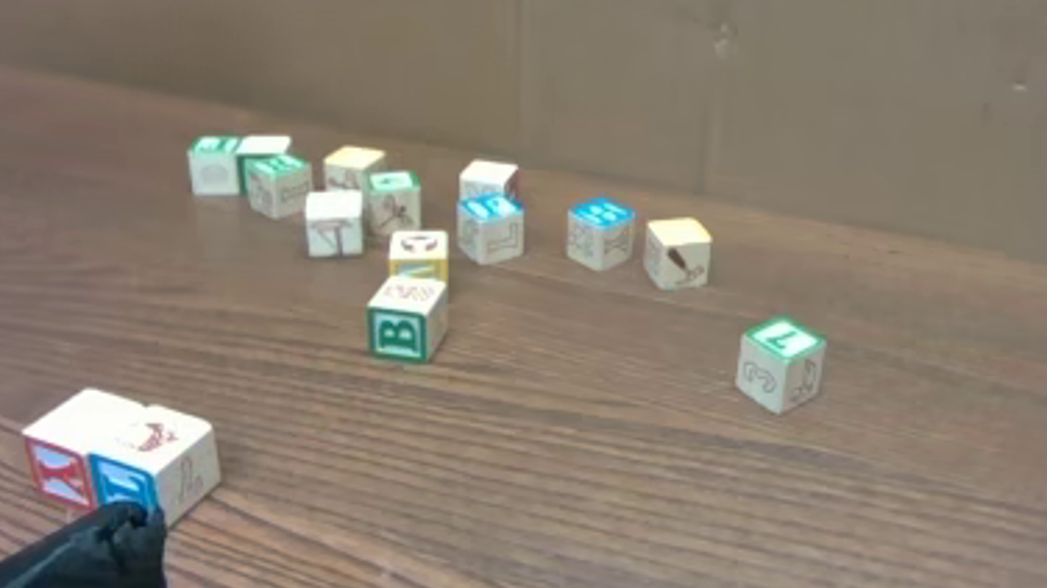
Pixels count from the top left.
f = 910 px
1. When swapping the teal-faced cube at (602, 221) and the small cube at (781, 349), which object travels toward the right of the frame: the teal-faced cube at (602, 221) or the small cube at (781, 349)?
The teal-faced cube
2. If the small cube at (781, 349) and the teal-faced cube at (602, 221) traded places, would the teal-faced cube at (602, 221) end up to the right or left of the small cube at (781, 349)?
Right
